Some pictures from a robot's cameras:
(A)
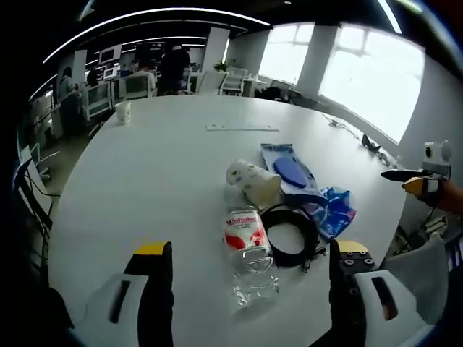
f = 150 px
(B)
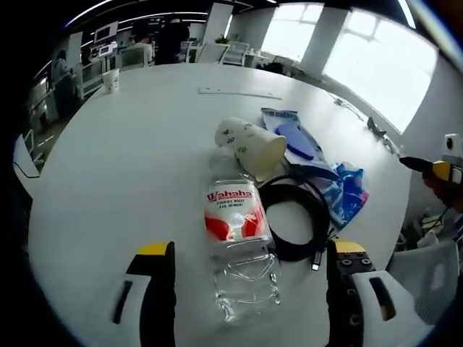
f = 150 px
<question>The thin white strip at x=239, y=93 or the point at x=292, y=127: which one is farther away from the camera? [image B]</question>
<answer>the thin white strip at x=239, y=93</answer>
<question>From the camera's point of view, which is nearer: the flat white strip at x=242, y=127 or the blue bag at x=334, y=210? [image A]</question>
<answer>the blue bag</answer>
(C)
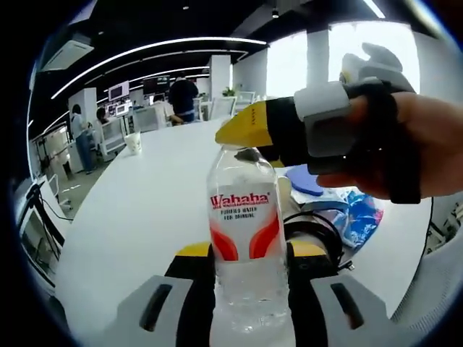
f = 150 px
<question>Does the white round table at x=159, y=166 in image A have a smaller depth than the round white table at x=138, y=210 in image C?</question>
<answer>no</answer>
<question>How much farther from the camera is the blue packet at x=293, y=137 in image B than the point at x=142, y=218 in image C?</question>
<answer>0.058 metres</answer>
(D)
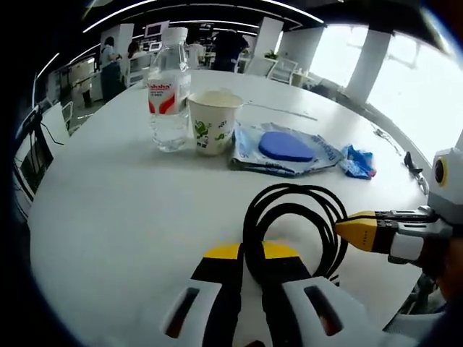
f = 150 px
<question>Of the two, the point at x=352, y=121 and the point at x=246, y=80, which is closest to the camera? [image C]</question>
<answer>the point at x=352, y=121</answer>
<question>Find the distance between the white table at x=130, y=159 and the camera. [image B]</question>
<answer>approximately 0.181 metres</answer>
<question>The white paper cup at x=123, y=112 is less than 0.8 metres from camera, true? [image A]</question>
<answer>yes</answer>
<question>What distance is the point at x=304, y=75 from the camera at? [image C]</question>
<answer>approximately 2.589 metres</answer>
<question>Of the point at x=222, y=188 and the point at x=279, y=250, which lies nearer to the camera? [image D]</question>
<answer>the point at x=279, y=250</answer>
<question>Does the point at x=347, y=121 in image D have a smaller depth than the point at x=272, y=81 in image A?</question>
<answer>yes</answer>
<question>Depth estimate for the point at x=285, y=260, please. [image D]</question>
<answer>approximately 0.081 metres</answer>
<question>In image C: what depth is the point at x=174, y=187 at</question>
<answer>approximately 0.317 metres</answer>
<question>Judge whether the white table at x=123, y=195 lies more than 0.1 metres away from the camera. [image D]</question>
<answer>yes</answer>
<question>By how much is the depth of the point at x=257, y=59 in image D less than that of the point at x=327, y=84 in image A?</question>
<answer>0.531 metres</answer>
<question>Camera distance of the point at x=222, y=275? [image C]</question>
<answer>approximately 0.083 metres</answer>
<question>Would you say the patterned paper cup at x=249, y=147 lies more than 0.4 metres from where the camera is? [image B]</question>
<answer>no</answer>
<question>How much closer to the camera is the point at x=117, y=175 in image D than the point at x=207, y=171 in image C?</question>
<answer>0.216 metres</answer>
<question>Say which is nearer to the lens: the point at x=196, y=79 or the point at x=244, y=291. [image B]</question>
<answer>the point at x=244, y=291</answer>
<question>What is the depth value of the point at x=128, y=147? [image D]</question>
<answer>approximately 0.203 metres</answer>
